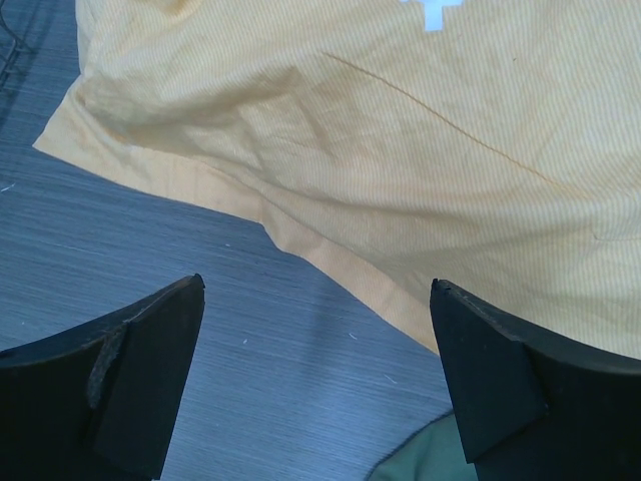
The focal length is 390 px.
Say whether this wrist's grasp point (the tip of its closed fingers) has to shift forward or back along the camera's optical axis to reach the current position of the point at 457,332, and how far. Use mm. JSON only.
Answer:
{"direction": "back", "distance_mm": 29}

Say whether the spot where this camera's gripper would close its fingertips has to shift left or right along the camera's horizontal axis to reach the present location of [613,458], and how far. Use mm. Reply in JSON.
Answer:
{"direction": "right", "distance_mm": 48}

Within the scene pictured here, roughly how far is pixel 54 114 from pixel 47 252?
0.15 meters

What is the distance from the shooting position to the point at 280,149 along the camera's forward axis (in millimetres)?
269

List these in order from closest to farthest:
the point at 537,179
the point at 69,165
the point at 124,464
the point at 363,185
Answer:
the point at 124,464 → the point at 537,179 → the point at 363,185 → the point at 69,165

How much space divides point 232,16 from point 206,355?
0.881ft

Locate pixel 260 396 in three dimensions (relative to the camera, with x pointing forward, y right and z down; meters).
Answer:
(0.337, -0.053, 0.135)

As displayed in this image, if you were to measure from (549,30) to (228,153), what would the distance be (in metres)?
0.22

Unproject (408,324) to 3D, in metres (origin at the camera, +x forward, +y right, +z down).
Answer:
(0.337, 0.074, 0.072)

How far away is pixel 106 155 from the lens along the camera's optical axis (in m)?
0.40

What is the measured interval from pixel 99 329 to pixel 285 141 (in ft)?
0.64

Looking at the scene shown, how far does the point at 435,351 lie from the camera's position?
0.33 meters

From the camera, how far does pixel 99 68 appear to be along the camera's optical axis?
0.863 ft

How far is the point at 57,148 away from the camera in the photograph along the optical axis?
41.4cm

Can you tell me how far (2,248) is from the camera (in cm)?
39.3

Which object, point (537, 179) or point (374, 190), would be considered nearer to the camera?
point (537, 179)

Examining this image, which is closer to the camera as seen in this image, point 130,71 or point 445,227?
point 445,227

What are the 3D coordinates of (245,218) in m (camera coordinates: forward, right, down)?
(0.374, -0.073, -0.020)

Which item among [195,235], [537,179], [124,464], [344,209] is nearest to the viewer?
[124,464]

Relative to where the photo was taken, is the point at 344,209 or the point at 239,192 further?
the point at 239,192

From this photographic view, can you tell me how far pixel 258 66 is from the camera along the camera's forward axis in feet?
0.75

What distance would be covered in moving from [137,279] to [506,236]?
1.053 ft

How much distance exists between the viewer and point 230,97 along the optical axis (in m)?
0.25

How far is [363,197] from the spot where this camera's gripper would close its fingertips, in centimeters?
11.6

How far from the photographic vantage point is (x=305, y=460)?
0.32 m

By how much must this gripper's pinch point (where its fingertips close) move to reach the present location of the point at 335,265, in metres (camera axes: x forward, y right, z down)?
(0.202, 0.014, 0.004)
